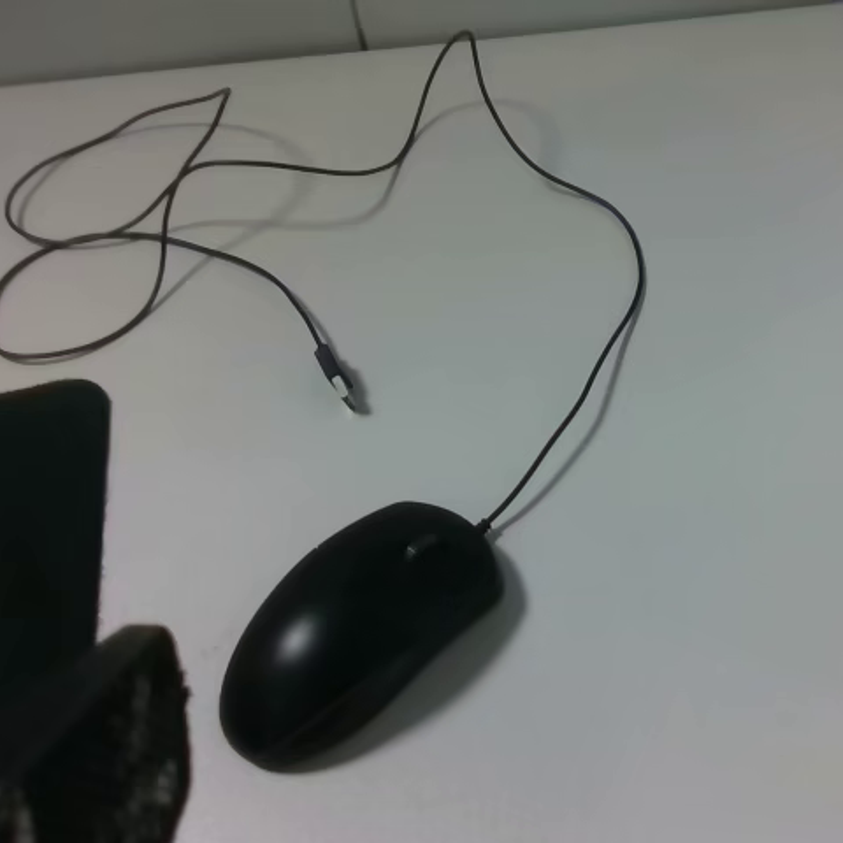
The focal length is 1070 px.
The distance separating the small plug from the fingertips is 377 mm.
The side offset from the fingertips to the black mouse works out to 60 mm left.
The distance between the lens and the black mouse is 372 mm.
